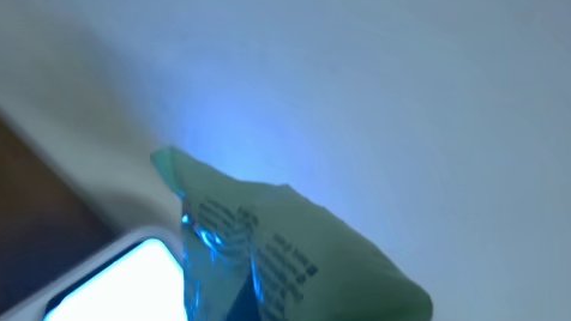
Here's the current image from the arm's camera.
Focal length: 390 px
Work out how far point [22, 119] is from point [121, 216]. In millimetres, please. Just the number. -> 117
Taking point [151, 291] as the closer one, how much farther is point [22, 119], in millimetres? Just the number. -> 72
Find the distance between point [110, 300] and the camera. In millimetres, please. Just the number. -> 252
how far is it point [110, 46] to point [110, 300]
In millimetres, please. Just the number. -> 167
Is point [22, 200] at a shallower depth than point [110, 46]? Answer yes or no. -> No.
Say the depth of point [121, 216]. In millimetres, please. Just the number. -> 352
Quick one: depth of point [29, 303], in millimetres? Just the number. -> 231
